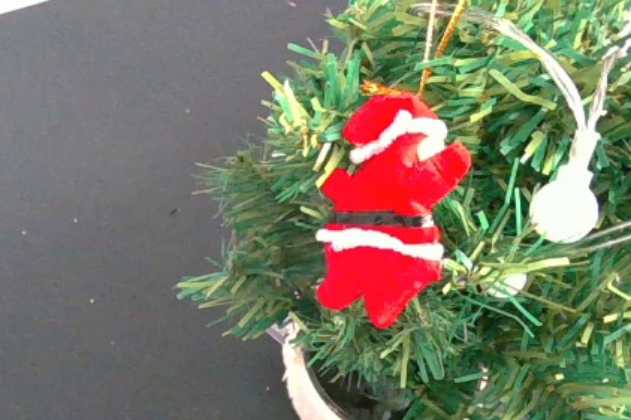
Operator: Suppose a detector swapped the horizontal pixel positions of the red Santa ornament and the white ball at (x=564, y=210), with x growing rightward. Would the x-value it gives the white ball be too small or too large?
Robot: too small
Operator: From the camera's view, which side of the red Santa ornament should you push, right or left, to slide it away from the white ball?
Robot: right
